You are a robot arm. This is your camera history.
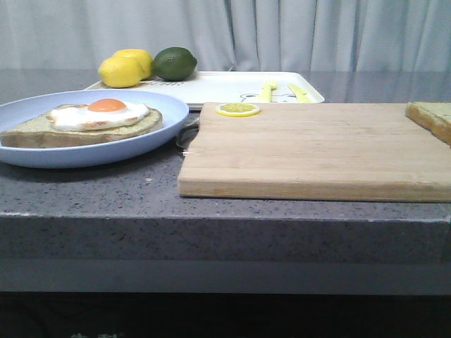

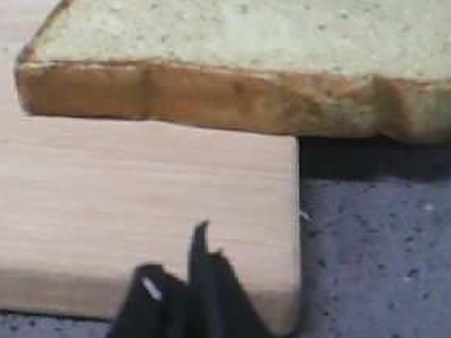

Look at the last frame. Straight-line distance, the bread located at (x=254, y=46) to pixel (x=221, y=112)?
About 0.025 metres.

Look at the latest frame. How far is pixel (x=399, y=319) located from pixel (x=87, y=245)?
About 0.079 metres.

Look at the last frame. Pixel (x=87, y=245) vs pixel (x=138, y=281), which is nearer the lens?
Pixel (x=138, y=281).

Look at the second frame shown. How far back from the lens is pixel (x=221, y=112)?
About 0.235 metres.

